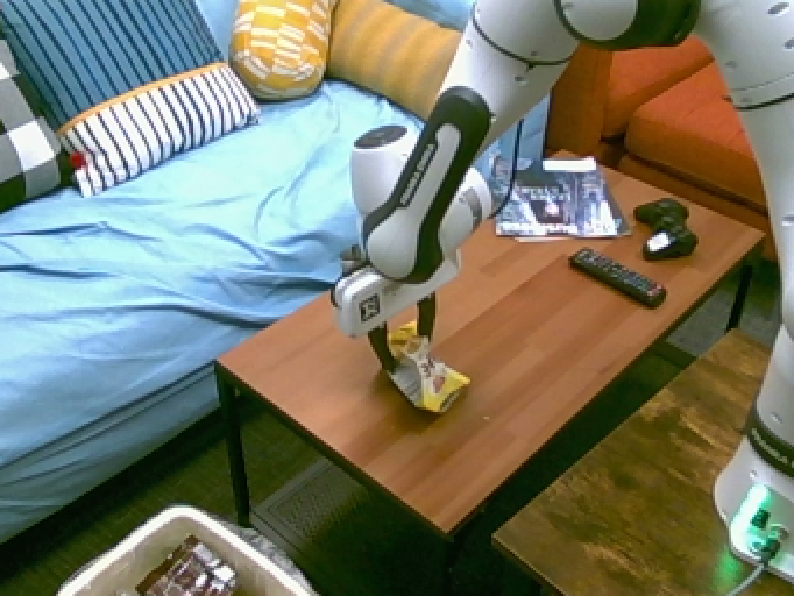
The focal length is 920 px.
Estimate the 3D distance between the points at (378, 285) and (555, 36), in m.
0.429
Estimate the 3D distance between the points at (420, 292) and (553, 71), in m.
0.418
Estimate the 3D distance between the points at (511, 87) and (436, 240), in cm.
18.8
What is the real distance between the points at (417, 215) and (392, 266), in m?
0.073
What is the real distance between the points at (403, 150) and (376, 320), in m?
0.240
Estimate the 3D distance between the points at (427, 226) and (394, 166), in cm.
13.1
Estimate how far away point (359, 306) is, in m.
1.169
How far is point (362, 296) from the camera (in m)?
1.165
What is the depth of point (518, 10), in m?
0.863
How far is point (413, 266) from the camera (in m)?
1.015
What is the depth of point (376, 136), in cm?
110.7
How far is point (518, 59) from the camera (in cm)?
89.3
